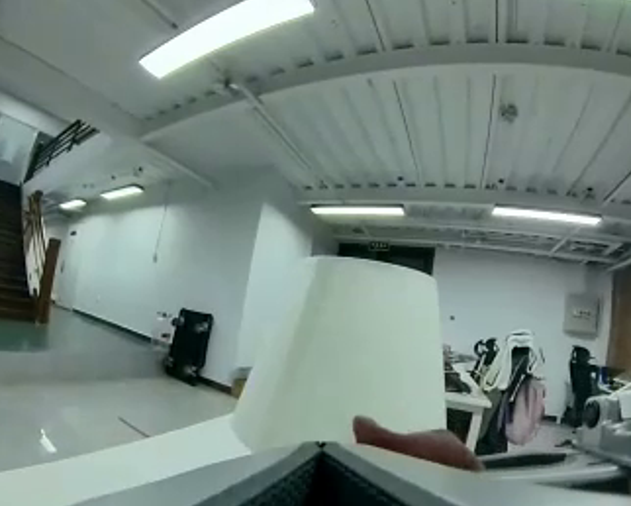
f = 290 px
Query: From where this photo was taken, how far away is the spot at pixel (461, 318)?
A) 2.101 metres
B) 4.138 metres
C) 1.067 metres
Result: B
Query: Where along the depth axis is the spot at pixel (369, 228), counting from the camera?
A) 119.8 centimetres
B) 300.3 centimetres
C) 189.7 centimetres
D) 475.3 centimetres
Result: D
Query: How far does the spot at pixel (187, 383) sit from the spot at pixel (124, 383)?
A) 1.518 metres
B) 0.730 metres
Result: B
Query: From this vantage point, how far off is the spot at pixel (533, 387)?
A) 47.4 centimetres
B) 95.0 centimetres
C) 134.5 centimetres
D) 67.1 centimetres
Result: C
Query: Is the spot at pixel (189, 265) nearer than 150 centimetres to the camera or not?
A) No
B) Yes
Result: A
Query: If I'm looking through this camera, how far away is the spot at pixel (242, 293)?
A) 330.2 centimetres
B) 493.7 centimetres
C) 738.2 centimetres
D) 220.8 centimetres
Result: A
